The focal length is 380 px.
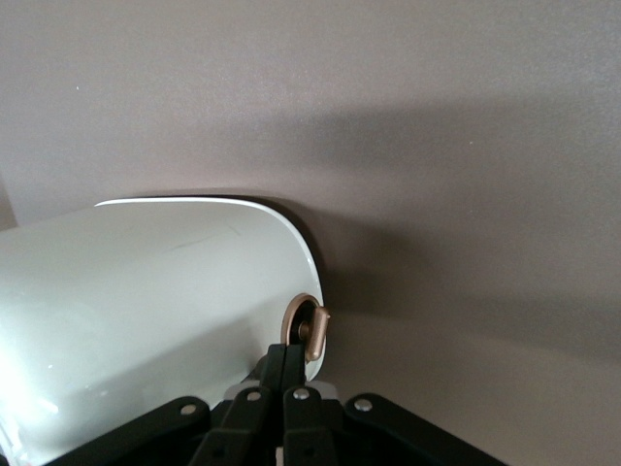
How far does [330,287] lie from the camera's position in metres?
0.24

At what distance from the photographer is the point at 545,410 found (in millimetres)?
201

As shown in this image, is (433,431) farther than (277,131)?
No

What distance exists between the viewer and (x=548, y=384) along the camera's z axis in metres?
0.20

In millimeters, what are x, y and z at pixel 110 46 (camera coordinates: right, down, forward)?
(-150, -138, 272)

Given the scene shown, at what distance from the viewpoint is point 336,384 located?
0.870 feet

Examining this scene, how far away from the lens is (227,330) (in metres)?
0.16

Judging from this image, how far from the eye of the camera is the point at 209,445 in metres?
0.08

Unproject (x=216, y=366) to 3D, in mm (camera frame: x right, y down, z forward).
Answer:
(-40, 54, 152)

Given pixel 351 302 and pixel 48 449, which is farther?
pixel 351 302

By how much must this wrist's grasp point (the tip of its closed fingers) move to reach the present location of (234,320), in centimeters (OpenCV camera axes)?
(-2.6, -1.5, 1.0)

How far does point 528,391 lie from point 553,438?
0.098 feet

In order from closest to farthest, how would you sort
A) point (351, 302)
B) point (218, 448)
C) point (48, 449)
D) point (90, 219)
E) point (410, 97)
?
point (218, 448)
point (48, 449)
point (410, 97)
point (90, 219)
point (351, 302)

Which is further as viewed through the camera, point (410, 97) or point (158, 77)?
point (158, 77)

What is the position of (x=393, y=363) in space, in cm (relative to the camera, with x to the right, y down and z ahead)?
(5.0, 8.3, 23.7)

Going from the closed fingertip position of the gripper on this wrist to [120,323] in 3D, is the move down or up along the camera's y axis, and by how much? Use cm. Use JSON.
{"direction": "up", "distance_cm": 2.1}

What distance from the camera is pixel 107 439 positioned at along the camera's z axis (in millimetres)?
91

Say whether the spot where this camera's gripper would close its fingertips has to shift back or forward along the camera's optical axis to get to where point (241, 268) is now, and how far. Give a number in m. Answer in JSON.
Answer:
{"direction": "forward", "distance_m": 0.028}

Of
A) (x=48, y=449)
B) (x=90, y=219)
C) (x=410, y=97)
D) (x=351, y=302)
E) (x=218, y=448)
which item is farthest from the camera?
(x=351, y=302)

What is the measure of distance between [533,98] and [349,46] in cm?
9.2

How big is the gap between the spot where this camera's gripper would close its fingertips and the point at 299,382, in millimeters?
31

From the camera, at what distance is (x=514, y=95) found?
0.17 meters

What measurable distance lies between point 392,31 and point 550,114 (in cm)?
8.2

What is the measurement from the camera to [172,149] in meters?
0.27

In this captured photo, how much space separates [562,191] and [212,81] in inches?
8.16

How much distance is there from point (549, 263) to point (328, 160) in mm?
126

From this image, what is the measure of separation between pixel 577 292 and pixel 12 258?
10.05 inches
